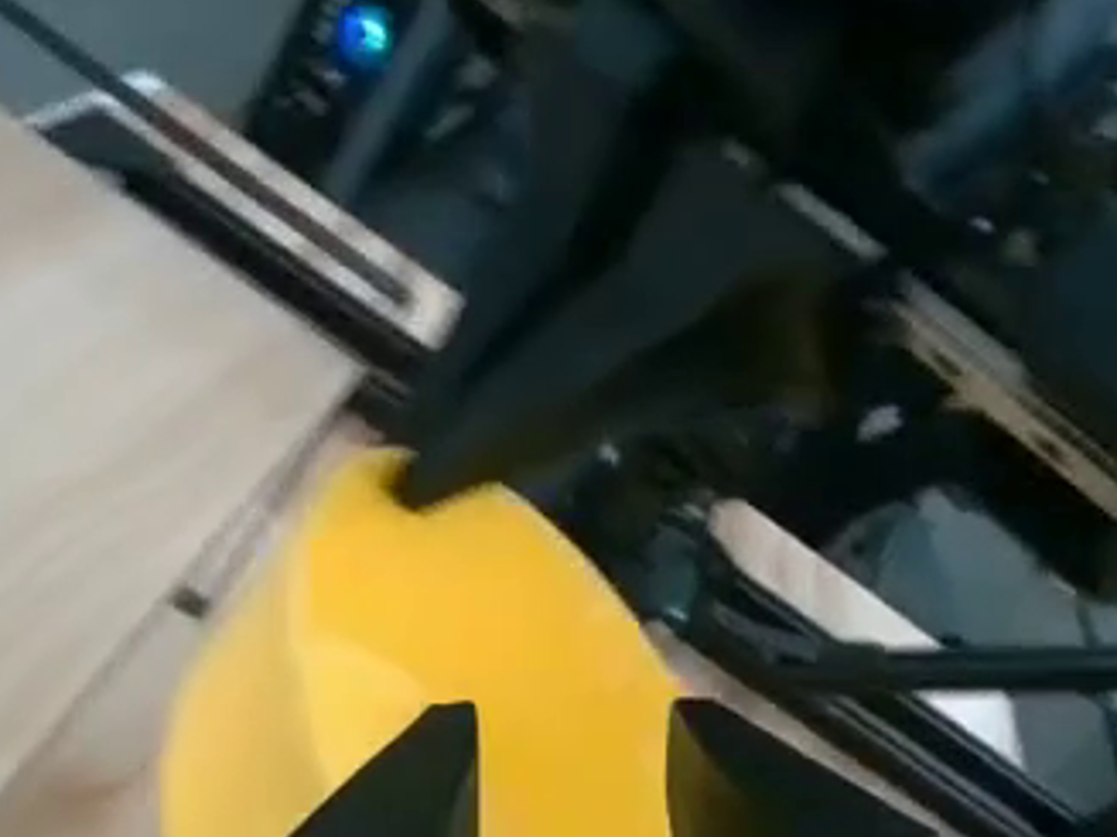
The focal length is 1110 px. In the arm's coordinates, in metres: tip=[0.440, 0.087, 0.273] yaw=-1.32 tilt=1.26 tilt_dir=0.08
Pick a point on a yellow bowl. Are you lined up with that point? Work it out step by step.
Yellow bowl: at (411, 609)
Going straight down, the gripper lands: below the image
Error right in the image ≈ 0.002 m
Error up in the image ≈ 0.074 m
Image right, in the arm's axes = (cos(yaw), sin(yaw)) = (cos(-1.32), sin(-1.32)) = (0.248, -0.969)
Image up, in the arm's axes = (-sin(yaw), cos(yaw)) = (0.969, 0.248)
Move = error right * image right + error up * image up = 0.002 * (0.248, -0.969) + 0.074 * (0.969, 0.248) = (0.072, 0.016) m
New position = tip + move = (0.440, 0.087) + (0.072, 0.016) = (0.512, 0.103) m
Distance to move = sqrt(0.072^2 + 0.016^2) = 0.074 m
Lined up (within 0.02 m)? 0.074 >= 0.02, so no
